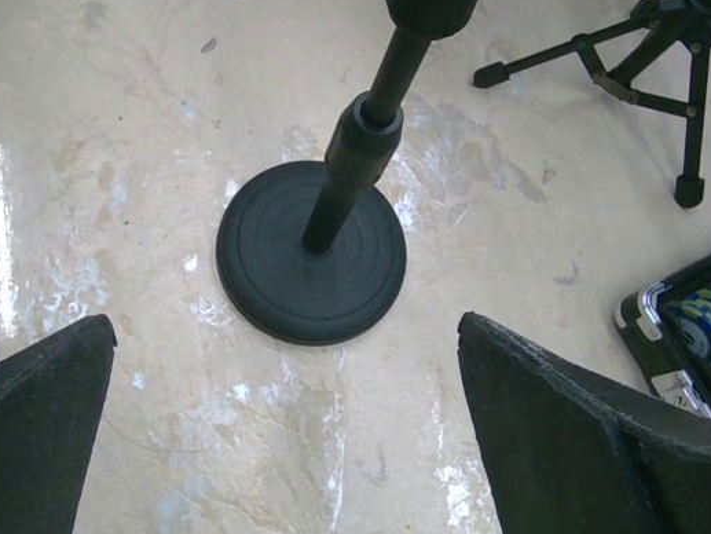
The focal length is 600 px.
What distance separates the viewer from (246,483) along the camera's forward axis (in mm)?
303

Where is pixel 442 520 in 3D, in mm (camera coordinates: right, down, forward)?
(44, 133, 321)

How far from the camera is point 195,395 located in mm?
309

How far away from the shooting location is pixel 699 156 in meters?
0.400

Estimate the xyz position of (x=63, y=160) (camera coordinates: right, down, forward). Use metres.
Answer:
(-0.171, -0.062, 0.331)

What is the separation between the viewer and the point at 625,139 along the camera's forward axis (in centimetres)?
43.2

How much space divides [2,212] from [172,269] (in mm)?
101

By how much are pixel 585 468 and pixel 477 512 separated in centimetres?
25.9

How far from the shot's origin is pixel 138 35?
36.9cm

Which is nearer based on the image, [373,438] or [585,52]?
[373,438]

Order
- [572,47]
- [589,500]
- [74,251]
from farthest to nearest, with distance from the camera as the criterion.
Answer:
[572,47] > [74,251] > [589,500]

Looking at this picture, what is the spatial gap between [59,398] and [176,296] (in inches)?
8.65

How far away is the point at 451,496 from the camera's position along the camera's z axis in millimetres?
326

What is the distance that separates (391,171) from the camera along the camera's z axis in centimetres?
38.1

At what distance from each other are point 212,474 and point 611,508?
0.827 feet

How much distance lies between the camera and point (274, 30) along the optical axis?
39.4cm

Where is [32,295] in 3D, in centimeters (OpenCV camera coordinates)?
(-17.4, 1.5, 30.4)

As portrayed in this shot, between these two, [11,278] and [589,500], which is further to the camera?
[11,278]

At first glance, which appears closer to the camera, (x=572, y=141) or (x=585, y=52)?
(x=585, y=52)

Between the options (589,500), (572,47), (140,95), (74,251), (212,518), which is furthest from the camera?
(572,47)

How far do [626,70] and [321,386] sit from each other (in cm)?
28.5

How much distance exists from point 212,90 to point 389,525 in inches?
10.78

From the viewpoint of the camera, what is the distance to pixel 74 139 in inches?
13.27
